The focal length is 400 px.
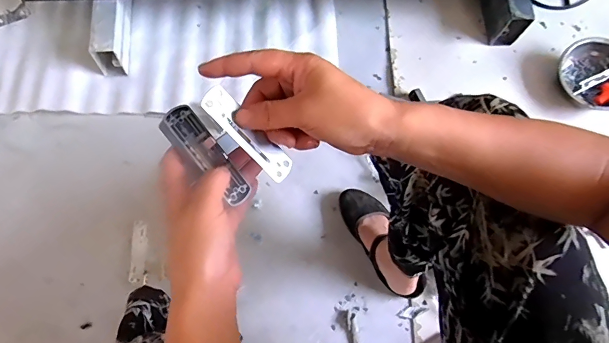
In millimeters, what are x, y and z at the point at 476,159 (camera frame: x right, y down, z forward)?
(135, -9, 331)

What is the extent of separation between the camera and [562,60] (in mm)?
1052

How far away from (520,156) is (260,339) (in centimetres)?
63.5

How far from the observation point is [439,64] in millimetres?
1065

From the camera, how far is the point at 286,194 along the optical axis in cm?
89.3

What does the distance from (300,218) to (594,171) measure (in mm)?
612

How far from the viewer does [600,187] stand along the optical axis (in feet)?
1.083

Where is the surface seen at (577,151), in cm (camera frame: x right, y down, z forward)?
(21.8, -1.5, 34.2)

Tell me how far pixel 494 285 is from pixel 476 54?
2.689 ft

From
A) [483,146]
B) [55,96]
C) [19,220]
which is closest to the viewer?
[483,146]

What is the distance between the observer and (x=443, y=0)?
113.3cm

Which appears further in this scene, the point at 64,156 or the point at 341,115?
the point at 64,156

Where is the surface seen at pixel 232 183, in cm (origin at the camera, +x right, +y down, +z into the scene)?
(-6.7, 1.2, 35.7)

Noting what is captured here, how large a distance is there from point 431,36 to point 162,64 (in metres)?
0.697

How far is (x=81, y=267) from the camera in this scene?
2.667 feet

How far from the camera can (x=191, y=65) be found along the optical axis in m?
0.981

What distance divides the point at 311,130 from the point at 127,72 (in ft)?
2.672

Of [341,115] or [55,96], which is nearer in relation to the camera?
[341,115]

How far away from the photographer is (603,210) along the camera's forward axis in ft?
1.148

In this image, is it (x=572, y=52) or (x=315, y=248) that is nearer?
(x=315, y=248)

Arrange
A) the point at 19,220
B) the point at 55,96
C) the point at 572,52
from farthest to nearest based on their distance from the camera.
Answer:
the point at 572,52, the point at 55,96, the point at 19,220

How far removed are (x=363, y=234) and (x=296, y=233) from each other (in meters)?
0.144

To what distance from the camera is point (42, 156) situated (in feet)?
2.842
